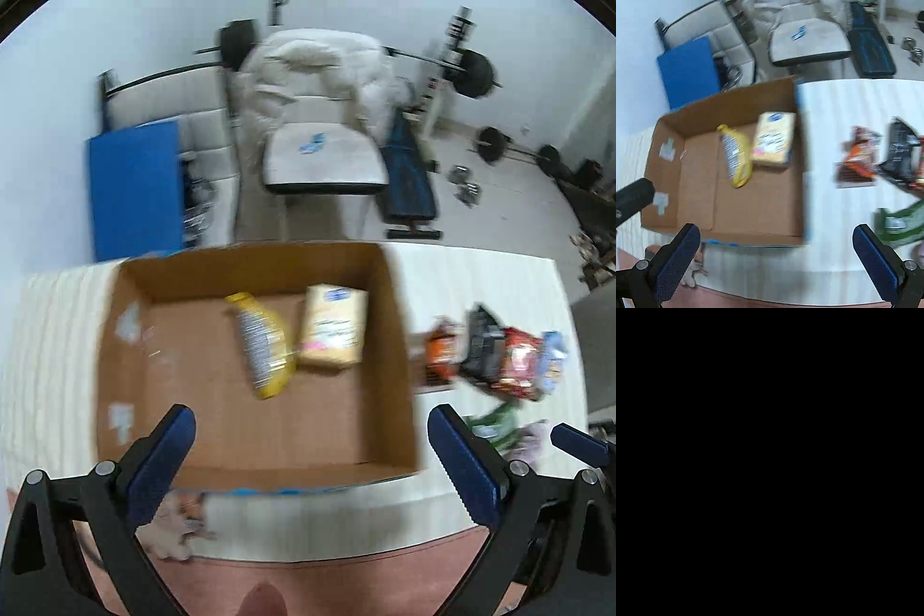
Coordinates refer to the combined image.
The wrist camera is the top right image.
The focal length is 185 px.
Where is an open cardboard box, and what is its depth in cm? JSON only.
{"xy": [753, 208], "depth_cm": 33.2}
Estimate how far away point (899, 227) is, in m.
0.228
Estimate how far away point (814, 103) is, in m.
0.356
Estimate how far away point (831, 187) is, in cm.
31.0
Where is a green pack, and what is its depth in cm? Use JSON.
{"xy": [903, 225], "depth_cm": 22.7}
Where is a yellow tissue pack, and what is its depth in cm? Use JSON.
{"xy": [774, 141], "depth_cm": 30.0}
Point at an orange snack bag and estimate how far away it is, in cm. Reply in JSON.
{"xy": [861, 155], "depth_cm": 26.4}
